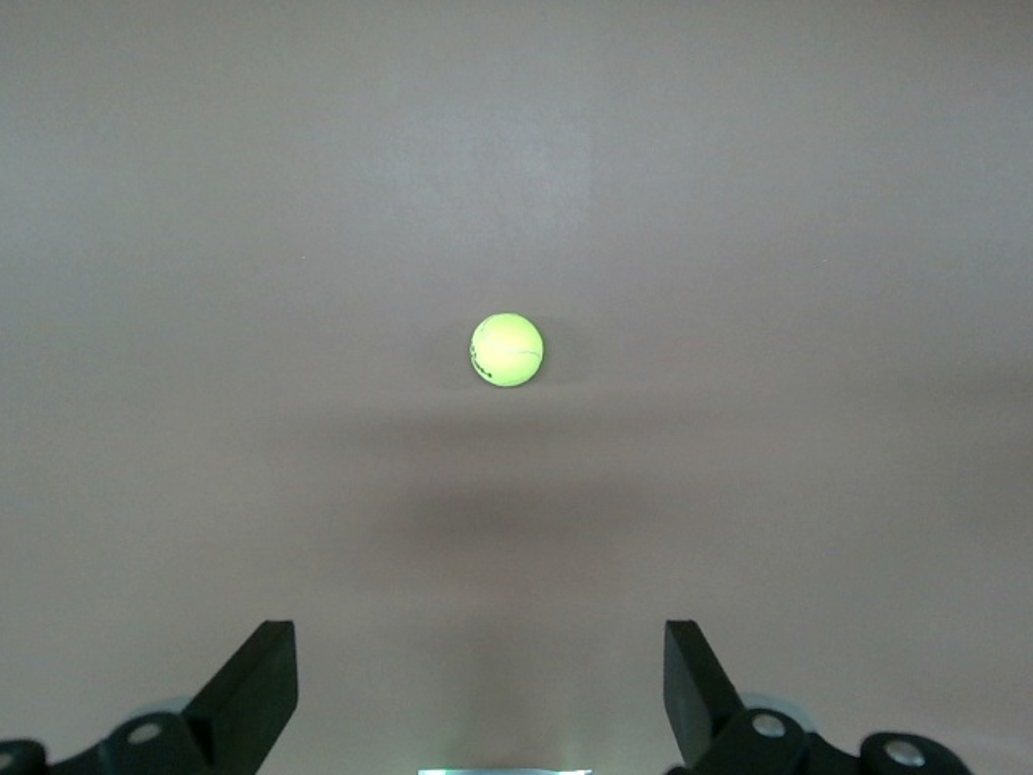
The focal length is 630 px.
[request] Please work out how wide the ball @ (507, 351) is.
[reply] 67 millimetres
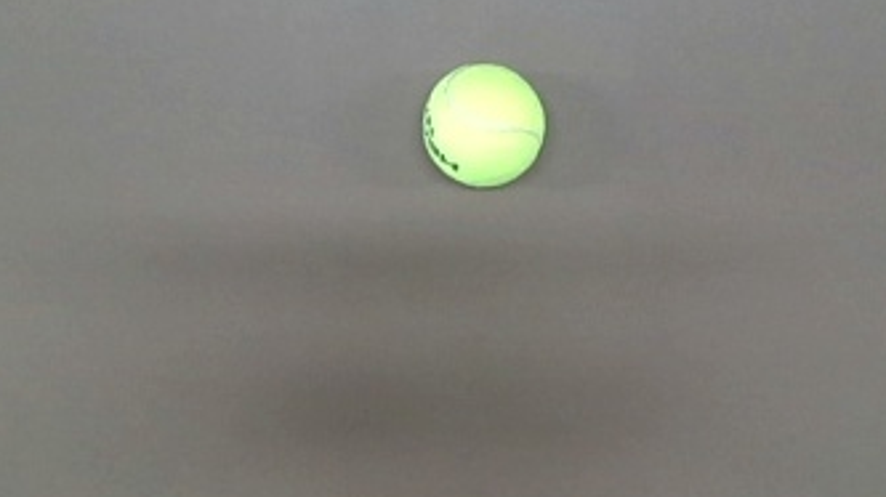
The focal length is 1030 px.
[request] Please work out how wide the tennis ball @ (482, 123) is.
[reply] 66 millimetres
